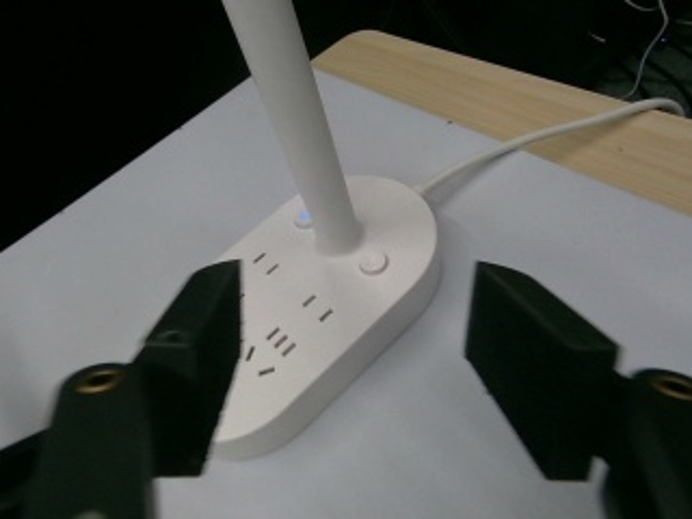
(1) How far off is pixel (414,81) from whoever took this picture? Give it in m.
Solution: 0.416 m
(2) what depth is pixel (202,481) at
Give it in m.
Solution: 0.222 m
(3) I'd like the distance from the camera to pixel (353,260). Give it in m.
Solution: 0.245 m
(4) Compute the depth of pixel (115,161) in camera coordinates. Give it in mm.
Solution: 454 mm
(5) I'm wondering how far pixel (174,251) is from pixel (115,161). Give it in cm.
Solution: 19.5 cm
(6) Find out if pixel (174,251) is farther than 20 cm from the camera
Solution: yes
